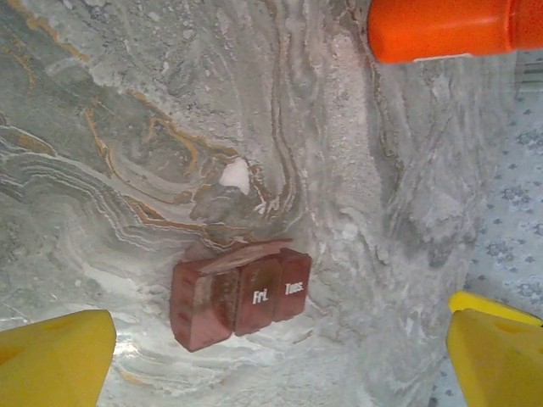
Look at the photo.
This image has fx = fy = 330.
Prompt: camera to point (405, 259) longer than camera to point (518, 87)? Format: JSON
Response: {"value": false}

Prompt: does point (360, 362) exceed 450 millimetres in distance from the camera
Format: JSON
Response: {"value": false}

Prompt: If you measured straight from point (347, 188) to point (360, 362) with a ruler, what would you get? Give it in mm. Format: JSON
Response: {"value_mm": 198}

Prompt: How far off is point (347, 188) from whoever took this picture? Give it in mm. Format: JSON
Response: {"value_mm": 264}

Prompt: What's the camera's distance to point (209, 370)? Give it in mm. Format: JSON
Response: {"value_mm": 194}

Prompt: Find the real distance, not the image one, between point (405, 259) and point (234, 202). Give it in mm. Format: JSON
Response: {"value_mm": 266}

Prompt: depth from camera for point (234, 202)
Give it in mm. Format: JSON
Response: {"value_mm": 184}

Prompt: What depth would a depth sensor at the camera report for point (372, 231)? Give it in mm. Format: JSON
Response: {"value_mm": 306}

